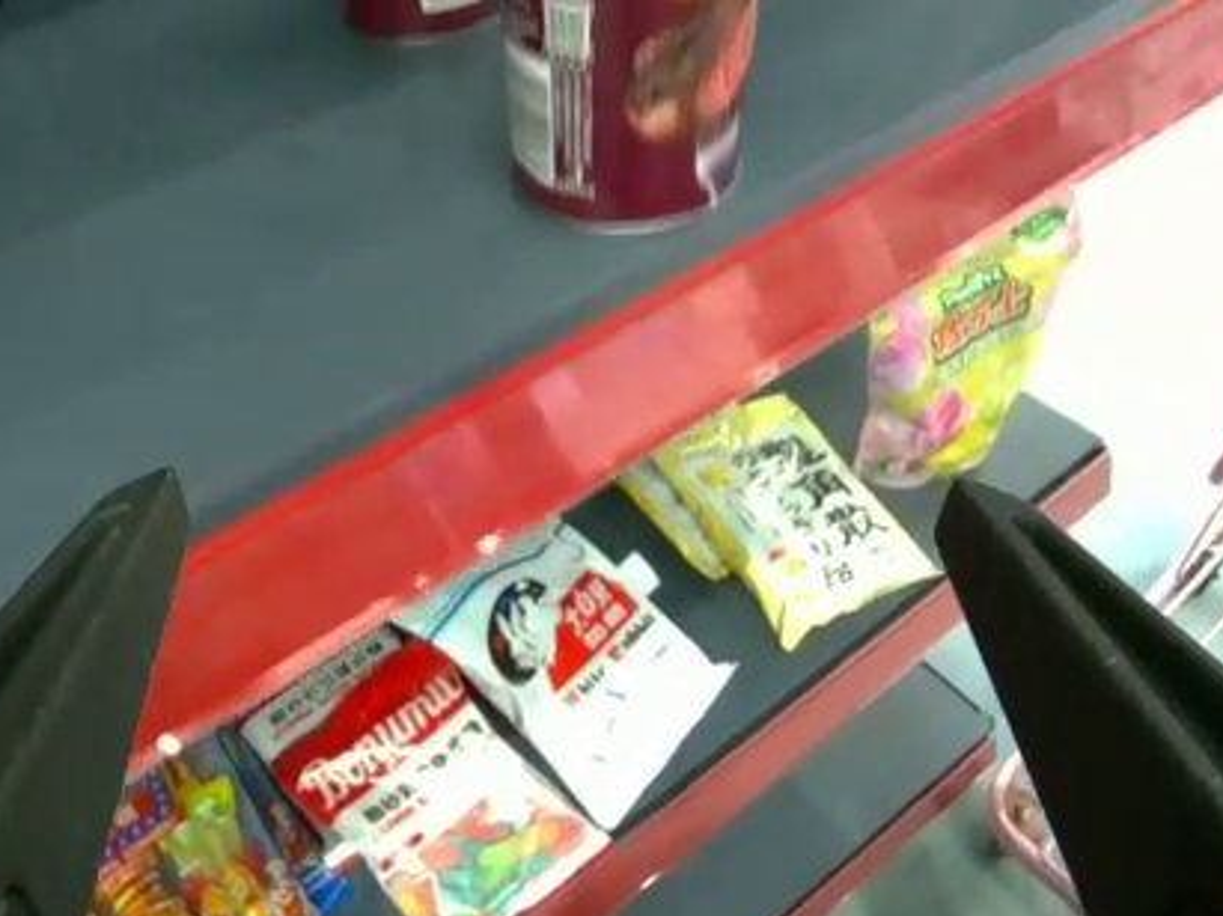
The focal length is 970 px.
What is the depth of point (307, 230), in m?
0.281
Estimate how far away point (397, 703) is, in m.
0.604
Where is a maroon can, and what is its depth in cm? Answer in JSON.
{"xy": [626, 63], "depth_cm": 23.0}
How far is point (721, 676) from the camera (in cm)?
64.5
